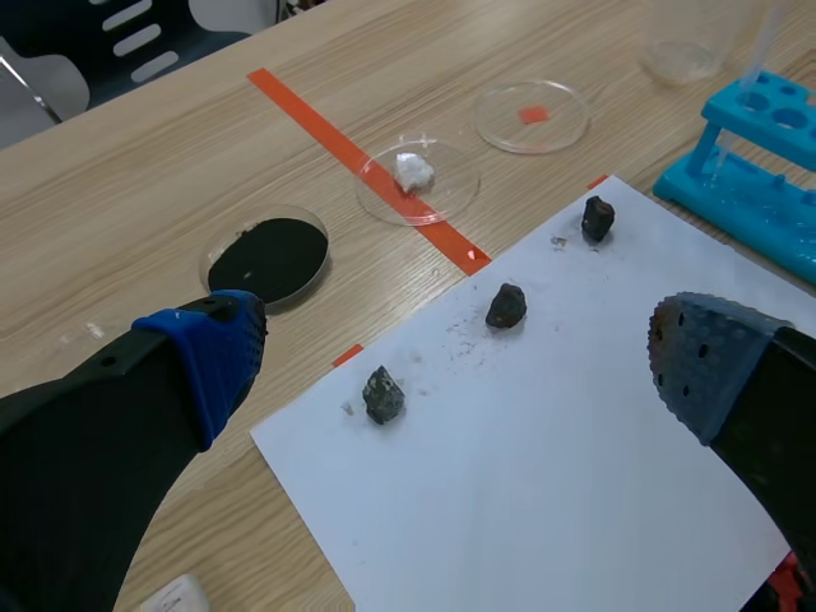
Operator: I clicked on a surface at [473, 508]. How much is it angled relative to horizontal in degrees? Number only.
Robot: 1
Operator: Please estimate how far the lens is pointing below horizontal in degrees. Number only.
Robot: 55
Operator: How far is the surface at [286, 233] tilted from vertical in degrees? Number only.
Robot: 88
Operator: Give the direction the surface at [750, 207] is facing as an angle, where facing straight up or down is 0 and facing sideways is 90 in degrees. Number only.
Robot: 1
